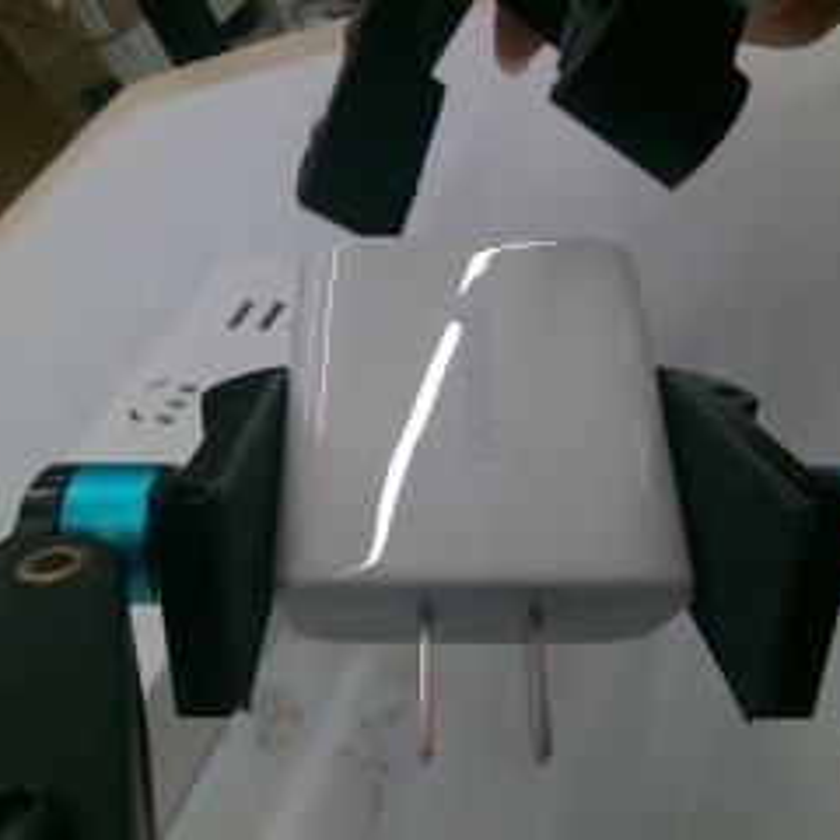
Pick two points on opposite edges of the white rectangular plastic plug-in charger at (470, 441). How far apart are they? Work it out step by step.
Actual size ≈ 4.3 cm
Edges: (288, 441), (666, 441)
Size in pixels = 666 - 288 = 378 px
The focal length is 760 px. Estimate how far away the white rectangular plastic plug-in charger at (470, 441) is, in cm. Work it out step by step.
Depth = focal length * actual size / size in pixels = 760 * 4.3 / 378 = 8.6 cm
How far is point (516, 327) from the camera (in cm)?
9.2
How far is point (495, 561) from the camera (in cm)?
7.9
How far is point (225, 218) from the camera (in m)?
0.386
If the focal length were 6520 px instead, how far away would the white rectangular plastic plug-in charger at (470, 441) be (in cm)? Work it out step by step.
Depth = focal length * actual size / size in pixels = 6520 * 4.3 / 378 = 74.2 cm
